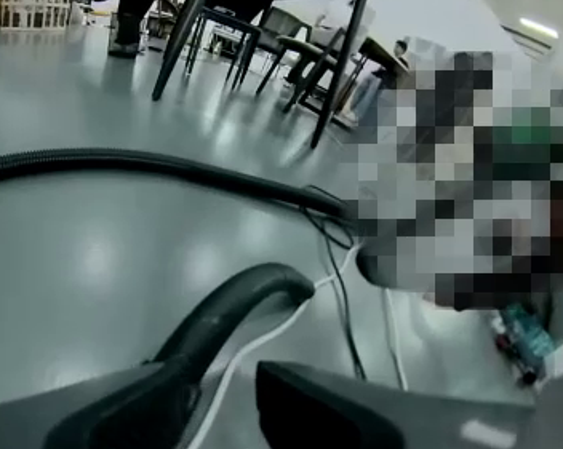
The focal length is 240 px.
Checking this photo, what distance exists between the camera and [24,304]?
14.8 centimetres

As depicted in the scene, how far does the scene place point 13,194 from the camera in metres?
0.212

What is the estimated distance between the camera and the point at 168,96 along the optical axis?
80.1cm

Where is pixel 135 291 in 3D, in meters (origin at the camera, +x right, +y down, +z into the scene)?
(-0.165, 0.078, 0.235)

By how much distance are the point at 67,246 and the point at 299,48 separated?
172.6cm

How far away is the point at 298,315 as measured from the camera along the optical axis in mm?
342

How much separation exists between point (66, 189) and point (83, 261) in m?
0.146

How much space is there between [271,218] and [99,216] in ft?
1.033

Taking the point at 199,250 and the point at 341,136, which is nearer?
the point at 199,250

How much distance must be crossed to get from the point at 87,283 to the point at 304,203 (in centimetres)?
45.9

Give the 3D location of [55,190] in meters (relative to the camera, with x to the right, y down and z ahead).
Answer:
(-0.331, -0.059, 0.258)

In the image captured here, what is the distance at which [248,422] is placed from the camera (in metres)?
0.205

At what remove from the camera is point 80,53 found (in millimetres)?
928

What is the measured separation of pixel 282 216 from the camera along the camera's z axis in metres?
0.515

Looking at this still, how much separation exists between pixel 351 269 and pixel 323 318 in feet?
0.571

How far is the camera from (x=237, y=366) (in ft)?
0.799

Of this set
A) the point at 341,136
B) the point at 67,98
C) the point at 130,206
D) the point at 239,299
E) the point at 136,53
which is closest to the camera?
the point at 239,299

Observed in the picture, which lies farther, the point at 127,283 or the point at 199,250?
the point at 199,250

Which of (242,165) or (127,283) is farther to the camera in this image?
(242,165)

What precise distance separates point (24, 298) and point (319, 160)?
101.0 cm

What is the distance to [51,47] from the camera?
2.933 feet

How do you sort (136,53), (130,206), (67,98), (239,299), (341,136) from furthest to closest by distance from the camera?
(341,136) → (136,53) → (67,98) → (130,206) → (239,299)

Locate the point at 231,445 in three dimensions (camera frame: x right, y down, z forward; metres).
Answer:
(-0.037, 0.216, 0.179)
